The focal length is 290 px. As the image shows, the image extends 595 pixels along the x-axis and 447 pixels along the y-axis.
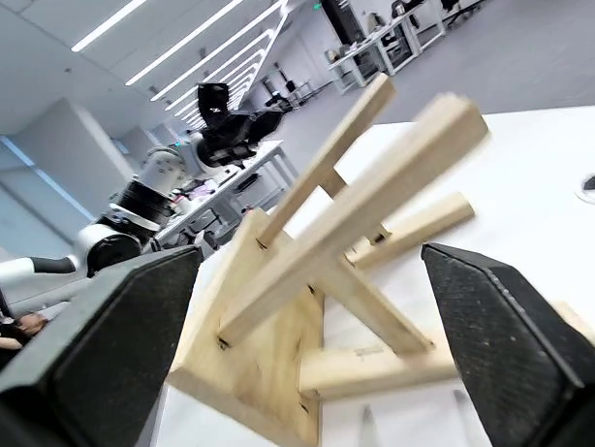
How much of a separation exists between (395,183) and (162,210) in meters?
0.408

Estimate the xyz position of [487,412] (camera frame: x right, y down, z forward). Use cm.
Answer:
(4.3, 4.3, 6.3)

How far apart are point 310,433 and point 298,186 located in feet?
0.766

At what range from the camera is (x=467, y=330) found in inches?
2.84

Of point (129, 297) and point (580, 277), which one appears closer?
point (129, 297)

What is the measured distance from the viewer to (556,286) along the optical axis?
0.224 meters

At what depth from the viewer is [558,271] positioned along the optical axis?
23.2 centimetres

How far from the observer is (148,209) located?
444 mm

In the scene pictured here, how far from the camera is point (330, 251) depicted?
15.0 cm

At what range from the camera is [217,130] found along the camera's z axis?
1.264 ft

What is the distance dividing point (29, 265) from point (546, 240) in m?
0.608

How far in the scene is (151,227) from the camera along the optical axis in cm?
45.2

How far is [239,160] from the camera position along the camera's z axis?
41.9cm

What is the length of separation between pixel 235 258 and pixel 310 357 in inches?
4.57

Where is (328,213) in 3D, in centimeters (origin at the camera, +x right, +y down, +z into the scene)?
(1.7, -0.5, 15.7)

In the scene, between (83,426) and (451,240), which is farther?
(451,240)

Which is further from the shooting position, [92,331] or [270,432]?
[270,432]
